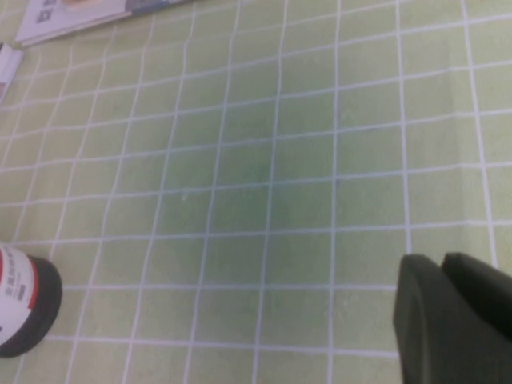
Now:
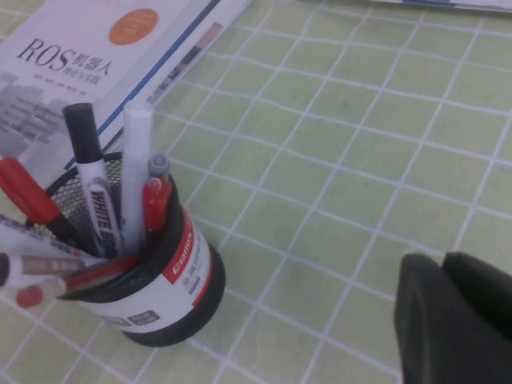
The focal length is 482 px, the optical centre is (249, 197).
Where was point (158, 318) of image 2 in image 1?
[1, 328]
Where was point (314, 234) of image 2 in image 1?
[117, 214]
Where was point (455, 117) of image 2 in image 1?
[193, 85]
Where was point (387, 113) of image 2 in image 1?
[147, 101]
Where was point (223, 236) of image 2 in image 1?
[50, 247]
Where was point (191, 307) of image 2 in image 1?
[29, 310]
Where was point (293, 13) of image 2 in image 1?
[58, 50]
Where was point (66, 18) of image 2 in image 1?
out of view
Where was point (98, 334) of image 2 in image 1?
out of view
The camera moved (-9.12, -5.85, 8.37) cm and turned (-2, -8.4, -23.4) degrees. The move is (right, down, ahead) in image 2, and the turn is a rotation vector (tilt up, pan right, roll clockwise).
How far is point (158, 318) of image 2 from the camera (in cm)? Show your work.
In image 1: (1, 328)
Lens distortion: small
Without the rotation = (1, 328) rotated by (2, 8.4, 23.4) degrees = (59, 215)
Parallax in y = 215 − 318 = -103 px
Pixels from centre = 215 − 197 = 18 px
Depth = (focal length × move down − pixels from centre × move ahead) ÷ parallax = (482 × (-5.85) − 18 × 8.37) ÷ (-103) = (-2819.7 − 150.66) ÷ (-103) = -2970.36 ÷ (-103) = 28.8 cm
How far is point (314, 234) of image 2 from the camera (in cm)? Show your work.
In image 1: (117, 214)
Lens distortion: small
Without the rotation = (117, 214) rotated by (2, 8.4, 23.4) degrees = (196, 159)
Parallax in x = 196 − 314 = -118 px
Pixels from centre = 196 − 249 = -53 px
Depth = (focal length × move right − pixels from centre × move ahead) ÷ parallax = (482 × (-9.12) − (-53) × 8.37) ÷ (-118) = (-4395.84 − (-443.61)) ÷ (-118) = -3952.23 ÷ (-118) = 33.5 cm
